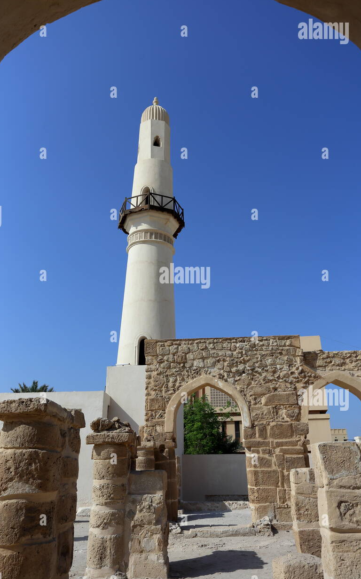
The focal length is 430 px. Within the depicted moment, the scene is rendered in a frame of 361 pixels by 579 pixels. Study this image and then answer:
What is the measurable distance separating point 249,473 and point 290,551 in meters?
2.76

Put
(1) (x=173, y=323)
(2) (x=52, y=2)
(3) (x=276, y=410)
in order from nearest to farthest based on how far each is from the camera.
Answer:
(2) (x=52, y=2), (3) (x=276, y=410), (1) (x=173, y=323)

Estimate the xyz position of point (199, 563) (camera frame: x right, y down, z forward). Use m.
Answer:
(0.27, 3.95, 6.09)

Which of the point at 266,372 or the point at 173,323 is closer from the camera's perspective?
the point at 266,372

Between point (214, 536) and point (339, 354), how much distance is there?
4928mm

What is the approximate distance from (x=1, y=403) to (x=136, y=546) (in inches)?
125

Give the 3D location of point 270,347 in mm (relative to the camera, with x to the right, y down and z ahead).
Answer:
(2145, 1368, 10134)

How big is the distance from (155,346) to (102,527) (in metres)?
5.54

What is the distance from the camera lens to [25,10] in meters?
2.09

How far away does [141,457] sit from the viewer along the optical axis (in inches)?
313

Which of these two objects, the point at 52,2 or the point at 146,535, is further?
the point at 146,535

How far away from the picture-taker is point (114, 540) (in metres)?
5.15

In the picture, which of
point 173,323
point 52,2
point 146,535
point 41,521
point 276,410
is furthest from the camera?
point 173,323

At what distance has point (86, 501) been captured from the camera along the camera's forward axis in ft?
41.1

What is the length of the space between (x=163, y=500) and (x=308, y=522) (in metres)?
2.03

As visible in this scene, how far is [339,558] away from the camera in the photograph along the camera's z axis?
3.24 meters

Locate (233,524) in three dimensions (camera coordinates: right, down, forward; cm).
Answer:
(120, 527, 949)

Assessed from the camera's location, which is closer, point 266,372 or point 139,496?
point 139,496

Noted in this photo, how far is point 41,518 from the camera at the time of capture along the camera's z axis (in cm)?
309

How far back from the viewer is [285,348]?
10091mm

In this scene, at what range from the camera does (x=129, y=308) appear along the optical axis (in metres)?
17.0

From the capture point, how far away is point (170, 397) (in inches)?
397

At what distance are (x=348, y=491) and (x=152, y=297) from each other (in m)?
13.9
